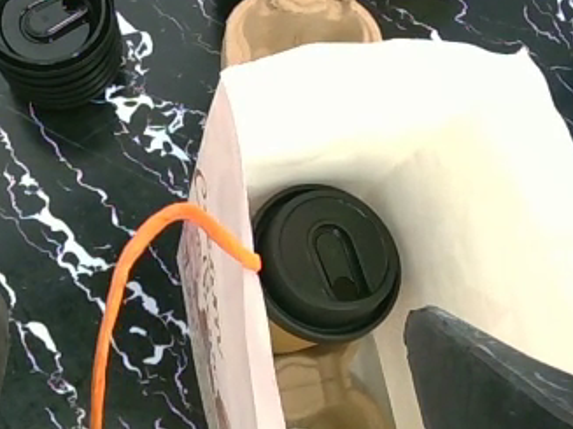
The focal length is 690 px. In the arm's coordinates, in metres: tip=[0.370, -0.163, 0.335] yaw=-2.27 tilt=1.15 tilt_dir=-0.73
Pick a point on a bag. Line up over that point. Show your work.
Bag: pixel (445, 133)
Spot straight below the gripper: (177, 395)
Offset right in the image ~ 0.108 m
Offset up in the image ~ 0.101 m
Image right, in the arm's axes = (cos(yaw), sin(yaw)) = (cos(-2.27), sin(-2.27)) = (-0.644, -0.765)
Image up, in the arm's axes = (-sin(yaw), cos(yaw)) = (0.765, -0.644)
Move = offset right * image right + offset up * image up = 0.108 * (-0.644, -0.765) + 0.101 * (0.765, -0.644) = (0.008, -0.148) m
Target = tip + move = (0.370, -0.163) + (0.008, -0.148) = (0.378, -0.311) m
Length of the move = sqrt(0.008**2 + (-0.148)**2) = 0.148 m
Lined up to begin with (within 0.02 m)? 0.148 >= 0.02, so no
